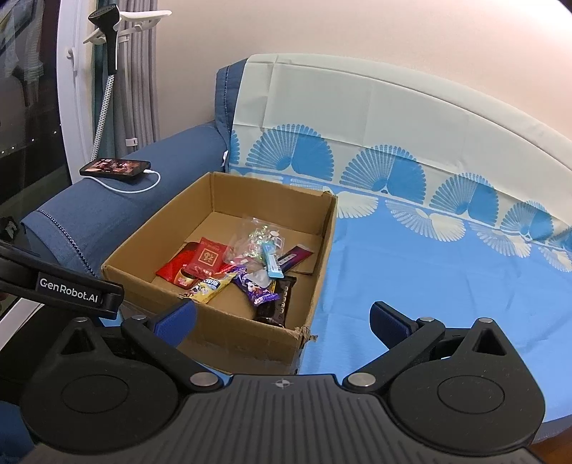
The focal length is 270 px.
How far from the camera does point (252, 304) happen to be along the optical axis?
0.412 metres

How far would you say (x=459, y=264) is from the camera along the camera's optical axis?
0.565m

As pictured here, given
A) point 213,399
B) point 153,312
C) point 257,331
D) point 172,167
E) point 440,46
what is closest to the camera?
point 213,399

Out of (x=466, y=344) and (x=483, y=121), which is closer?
(x=466, y=344)

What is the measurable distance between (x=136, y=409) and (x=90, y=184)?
528 millimetres

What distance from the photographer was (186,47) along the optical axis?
0.853 m

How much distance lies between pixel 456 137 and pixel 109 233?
92.8 centimetres

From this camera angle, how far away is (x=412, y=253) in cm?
59.1

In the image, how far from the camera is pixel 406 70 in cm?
63.4

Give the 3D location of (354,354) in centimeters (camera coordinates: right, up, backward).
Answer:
(10.9, -17.8, -37.4)

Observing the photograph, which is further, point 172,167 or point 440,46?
point 440,46

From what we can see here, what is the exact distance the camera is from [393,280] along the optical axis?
51.8 cm

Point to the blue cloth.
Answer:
[411,285]

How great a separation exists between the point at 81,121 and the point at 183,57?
1.754ft

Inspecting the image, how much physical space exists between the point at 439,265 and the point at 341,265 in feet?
0.828

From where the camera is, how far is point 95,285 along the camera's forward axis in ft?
0.379

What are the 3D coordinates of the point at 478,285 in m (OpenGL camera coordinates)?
(0.461, -0.111, -0.503)

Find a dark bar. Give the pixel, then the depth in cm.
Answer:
(279,303), 39.4 cm

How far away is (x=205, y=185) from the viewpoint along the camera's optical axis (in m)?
0.563
